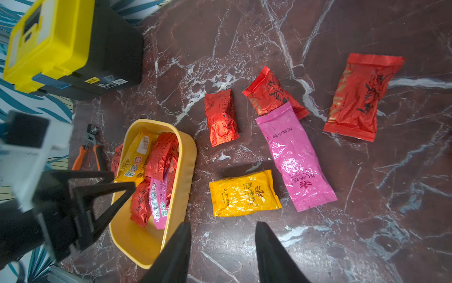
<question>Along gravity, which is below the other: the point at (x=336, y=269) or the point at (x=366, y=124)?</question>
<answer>The point at (x=336, y=269)</answer>
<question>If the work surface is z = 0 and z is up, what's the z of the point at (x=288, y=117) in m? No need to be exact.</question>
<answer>About 0.04 metres</answer>
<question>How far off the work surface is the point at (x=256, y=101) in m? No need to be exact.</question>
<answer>About 0.03 metres</answer>
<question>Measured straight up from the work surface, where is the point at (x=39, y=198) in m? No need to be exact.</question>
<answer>About 0.21 metres</answer>
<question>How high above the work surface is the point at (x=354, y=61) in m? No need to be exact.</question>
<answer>About 0.02 metres</answer>
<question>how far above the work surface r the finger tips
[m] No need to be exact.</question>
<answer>About 0.19 metres</answer>
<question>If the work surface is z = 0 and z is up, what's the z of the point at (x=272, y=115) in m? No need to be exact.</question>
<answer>About 0.04 metres</answer>
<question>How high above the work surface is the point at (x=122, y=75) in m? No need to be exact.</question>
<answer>About 0.05 metres</answer>
